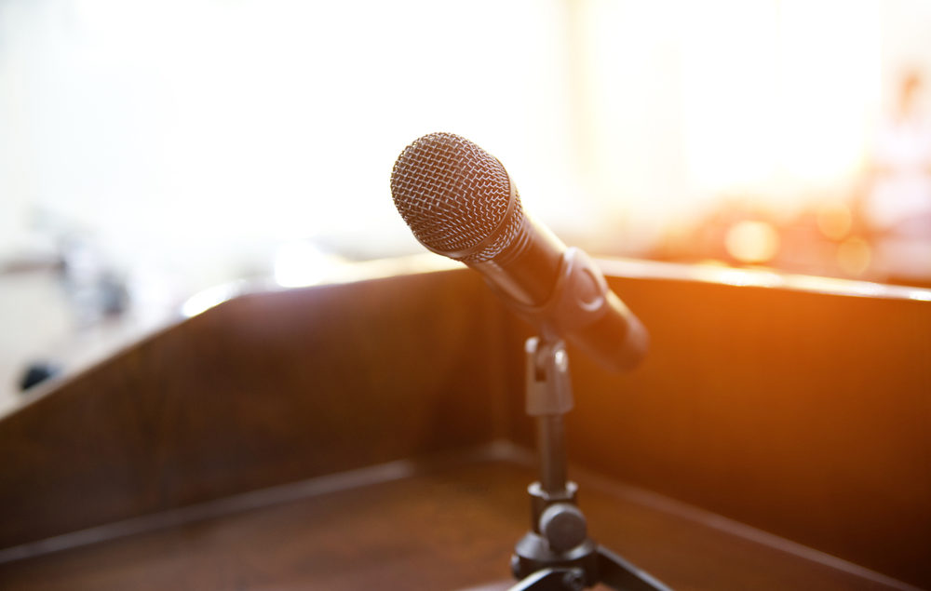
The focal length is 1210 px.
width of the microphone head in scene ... 0.046m
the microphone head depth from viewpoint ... 0.488m
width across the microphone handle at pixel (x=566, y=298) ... 0.040m
